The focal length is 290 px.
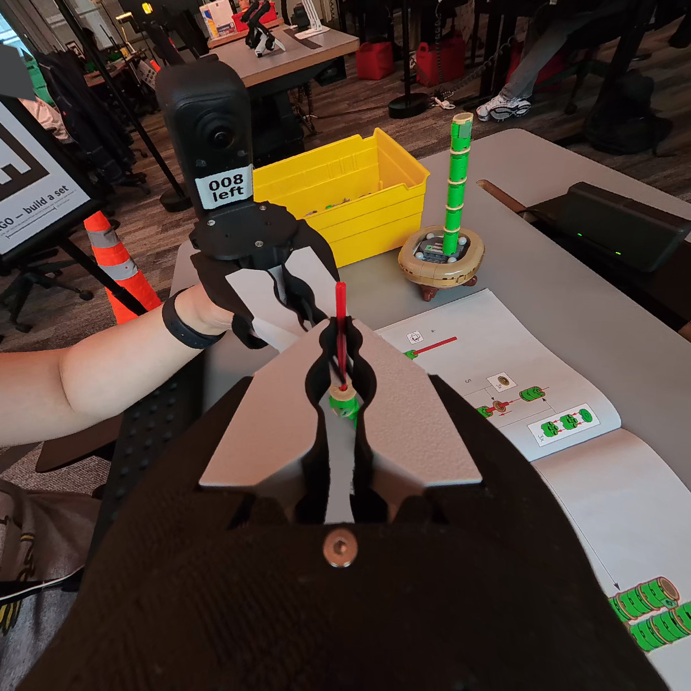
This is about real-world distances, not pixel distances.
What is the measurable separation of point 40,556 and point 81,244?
3.084 m

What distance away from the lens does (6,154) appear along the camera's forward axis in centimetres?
52.1

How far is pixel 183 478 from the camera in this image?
2.57 inches

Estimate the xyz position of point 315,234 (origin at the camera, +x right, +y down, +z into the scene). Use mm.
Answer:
(-22, -84, 218)

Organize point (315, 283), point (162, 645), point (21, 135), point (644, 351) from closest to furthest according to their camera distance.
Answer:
point (162, 645) < point (315, 283) < point (644, 351) < point (21, 135)

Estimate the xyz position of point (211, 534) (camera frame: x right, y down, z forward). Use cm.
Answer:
(-2.6, 3.6, 5.5)

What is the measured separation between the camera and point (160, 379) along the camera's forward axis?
13.46 inches

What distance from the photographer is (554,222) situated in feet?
1.342

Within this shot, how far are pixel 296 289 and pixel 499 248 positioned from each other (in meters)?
0.341

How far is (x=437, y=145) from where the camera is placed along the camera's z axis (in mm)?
2229

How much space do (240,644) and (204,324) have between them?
0.286 m

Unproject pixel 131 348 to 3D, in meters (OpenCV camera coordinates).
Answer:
(-0.234, 0.004, 0.318)

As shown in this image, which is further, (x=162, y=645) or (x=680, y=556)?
(x=680, y=556)

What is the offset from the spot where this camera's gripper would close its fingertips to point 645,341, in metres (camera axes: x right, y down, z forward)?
(0.300, 0.009, 0.135)

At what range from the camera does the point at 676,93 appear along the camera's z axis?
195.9 cm

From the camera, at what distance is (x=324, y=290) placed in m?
0.188

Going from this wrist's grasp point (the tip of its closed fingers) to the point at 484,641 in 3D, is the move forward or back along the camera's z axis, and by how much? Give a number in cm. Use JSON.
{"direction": "back", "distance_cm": 11.3}

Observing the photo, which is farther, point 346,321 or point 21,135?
point 21,135

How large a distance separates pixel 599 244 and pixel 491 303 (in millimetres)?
159

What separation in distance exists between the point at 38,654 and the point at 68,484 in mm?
1267

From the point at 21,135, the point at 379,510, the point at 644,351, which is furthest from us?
the point at 21,135

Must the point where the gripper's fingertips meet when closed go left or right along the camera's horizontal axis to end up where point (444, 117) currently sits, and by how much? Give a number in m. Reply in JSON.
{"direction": "right", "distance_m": 0.856}

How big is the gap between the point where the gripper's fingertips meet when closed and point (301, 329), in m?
0.029

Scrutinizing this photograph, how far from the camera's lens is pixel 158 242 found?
7.175ft

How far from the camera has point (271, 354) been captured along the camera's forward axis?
0.381m

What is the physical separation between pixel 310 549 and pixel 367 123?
11.442 ft
